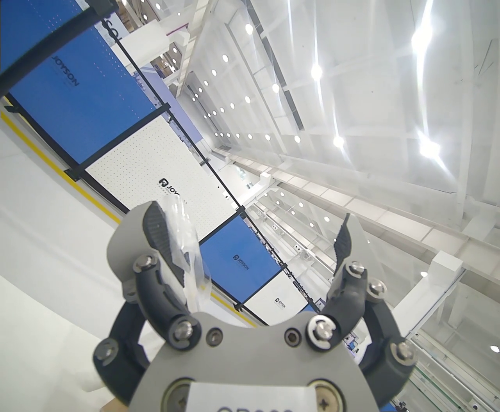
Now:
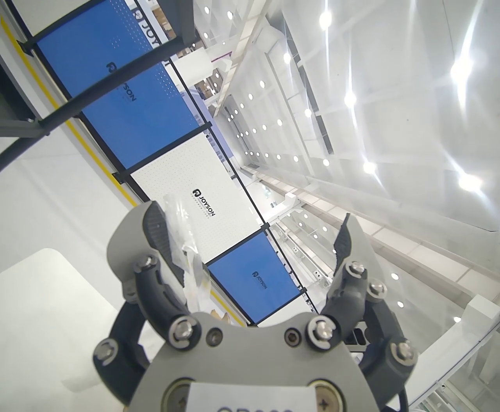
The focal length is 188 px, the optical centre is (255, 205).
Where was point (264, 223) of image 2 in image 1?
[239, 207]
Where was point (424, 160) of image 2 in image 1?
[388, 130]
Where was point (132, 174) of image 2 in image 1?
[87, 169]
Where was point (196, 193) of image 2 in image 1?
[163, 183]
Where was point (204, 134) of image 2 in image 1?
[162, 117]
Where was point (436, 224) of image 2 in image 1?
[401, 190]
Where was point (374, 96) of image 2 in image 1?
[339, 69]
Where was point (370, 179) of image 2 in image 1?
[340, 153]
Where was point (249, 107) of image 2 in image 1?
[214, 84]
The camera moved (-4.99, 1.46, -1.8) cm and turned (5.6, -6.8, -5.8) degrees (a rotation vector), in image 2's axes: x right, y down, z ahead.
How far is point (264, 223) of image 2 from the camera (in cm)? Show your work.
Match in image 1: (239, 207)
Lens distortion: small
Corrected for the turn = (239, 207) rotated by (-5.6, 6.8, 5.8) degrees = (260, 225)
Disparity in x = 260 - 264 = -4 px, too small to triangulate
Depth ≈ 259.6 cm
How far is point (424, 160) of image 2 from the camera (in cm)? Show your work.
Match in image 1: (388, 130)
Lens distortion: too large to triangulate
Depth ≈ 636.9 cm
